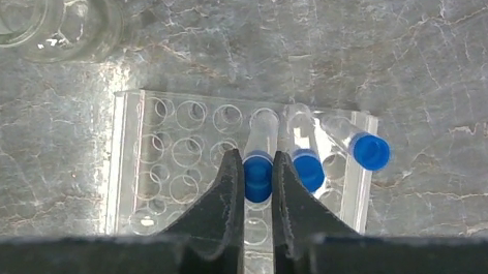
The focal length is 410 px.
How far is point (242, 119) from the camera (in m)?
0.24
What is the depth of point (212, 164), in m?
0.24
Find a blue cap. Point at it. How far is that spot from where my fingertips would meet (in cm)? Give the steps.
Where the fingertips would meet: pixel (261, 161), depth ≈ 14.9 cm
Blue cap: pixel (370, 150), depth ≈ 15.0 cm
Forward = object depth - fingertip depth = 15.0 - 14.9 = 0.1 cm
Right of the fingertips ≈ 4.1 cm
Down from the fingertips ≈ -0.4 cm
Straight-line distance = √(forward² + right² + down²) = √(0.1² + 4.1² + (-0.4)²) = 4.1 cm
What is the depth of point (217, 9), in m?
0.23
